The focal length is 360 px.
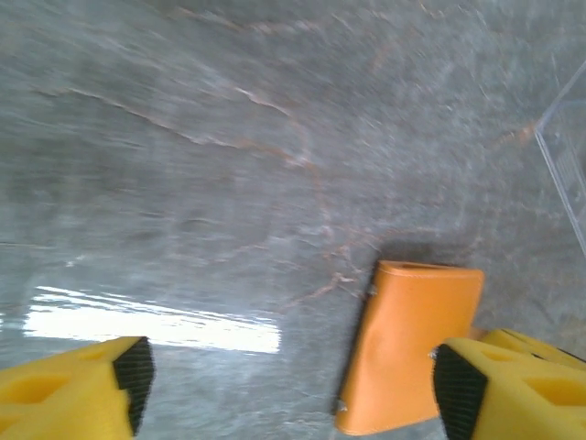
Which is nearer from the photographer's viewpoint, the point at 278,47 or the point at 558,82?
the point at 278,47

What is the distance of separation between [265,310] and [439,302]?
0.336 ft

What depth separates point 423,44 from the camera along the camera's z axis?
0.169m

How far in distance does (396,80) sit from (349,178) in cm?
5.0

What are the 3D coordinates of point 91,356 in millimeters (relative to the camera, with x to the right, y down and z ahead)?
(-44, 30, 79)

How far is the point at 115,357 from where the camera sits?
0.081 meters

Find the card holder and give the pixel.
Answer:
[407,353]

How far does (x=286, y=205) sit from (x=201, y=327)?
0.219 feet

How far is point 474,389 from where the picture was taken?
80 mm

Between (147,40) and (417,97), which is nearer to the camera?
(147,40)

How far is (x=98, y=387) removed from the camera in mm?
74

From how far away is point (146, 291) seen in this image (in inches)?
5.77

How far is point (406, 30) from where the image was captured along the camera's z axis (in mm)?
163

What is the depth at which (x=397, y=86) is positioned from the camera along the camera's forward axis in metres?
0.170

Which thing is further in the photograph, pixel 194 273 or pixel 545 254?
pixel 545 254

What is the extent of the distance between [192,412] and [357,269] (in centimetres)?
10.9

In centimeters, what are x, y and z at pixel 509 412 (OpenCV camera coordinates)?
(4.2, 3.6, 6.8)

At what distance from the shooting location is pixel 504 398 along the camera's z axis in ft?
0.227
